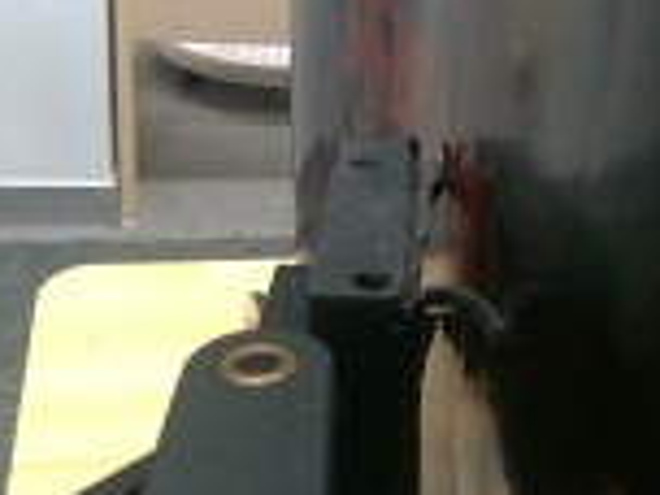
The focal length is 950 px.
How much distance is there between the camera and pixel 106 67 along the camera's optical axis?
1520mm

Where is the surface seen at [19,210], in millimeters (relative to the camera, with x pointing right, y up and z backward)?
(-511, 65, -1621)

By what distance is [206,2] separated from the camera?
150.4 centimetres

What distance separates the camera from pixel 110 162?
1616mm

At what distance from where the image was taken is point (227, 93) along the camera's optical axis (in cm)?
216.7

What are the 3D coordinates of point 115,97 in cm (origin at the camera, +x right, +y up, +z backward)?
(-34.5, 24.6, -155.3)

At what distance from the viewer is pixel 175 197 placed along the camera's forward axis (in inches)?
69.40

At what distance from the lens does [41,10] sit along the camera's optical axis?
145.2 cm

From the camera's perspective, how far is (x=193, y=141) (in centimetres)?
196.4

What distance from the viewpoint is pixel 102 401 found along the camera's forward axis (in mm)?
412

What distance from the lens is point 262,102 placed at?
2141 mm

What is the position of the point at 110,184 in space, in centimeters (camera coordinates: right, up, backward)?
(-36.6, 11.0, -163.3)
